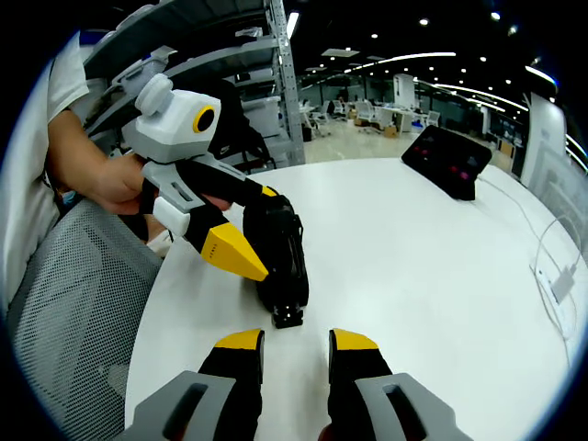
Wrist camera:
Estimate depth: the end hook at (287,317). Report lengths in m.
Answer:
0.156m
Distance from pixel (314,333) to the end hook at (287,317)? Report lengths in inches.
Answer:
1.1in
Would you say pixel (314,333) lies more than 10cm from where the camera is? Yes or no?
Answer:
Yes
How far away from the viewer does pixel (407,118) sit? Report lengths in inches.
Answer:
121.6in
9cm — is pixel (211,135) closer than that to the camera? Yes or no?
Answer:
No
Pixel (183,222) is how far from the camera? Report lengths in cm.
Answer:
11.6cm
